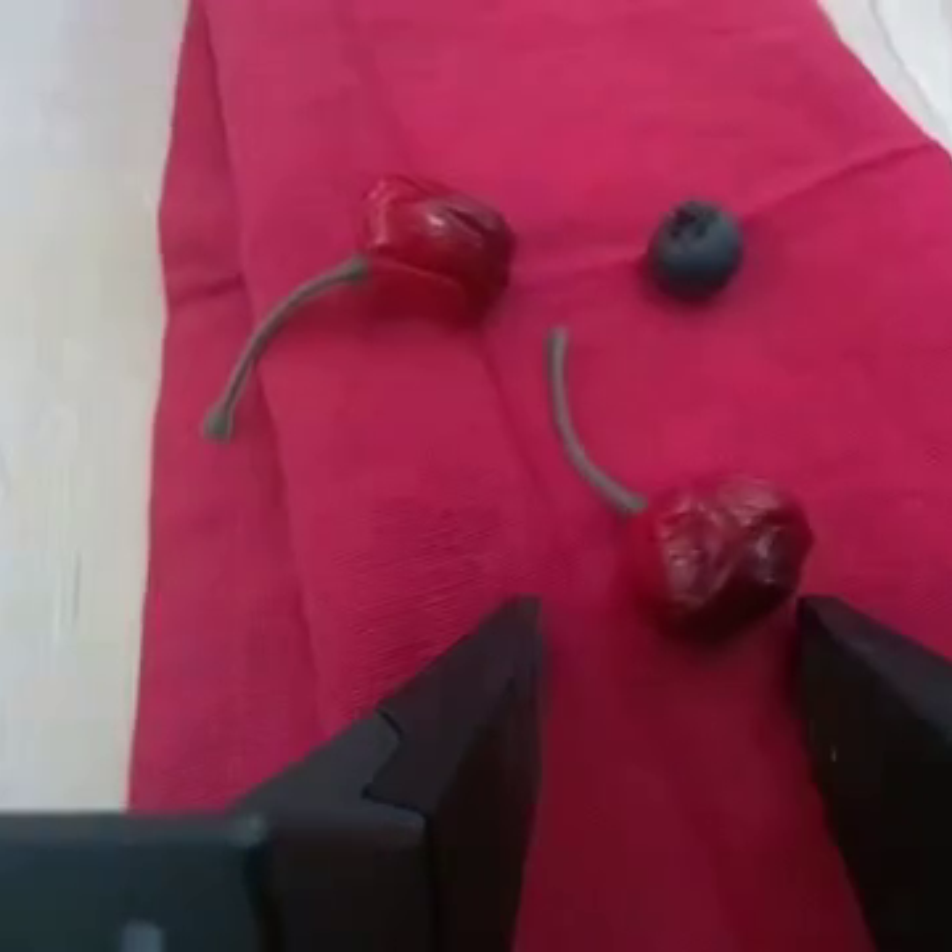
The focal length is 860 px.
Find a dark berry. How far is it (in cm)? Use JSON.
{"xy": [694, 249], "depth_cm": 13.4}
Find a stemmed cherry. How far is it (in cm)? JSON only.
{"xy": [717, 551], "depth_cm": 10.6}
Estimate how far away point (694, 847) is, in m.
0.098
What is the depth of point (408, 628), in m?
0.108
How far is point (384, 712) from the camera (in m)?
0.073
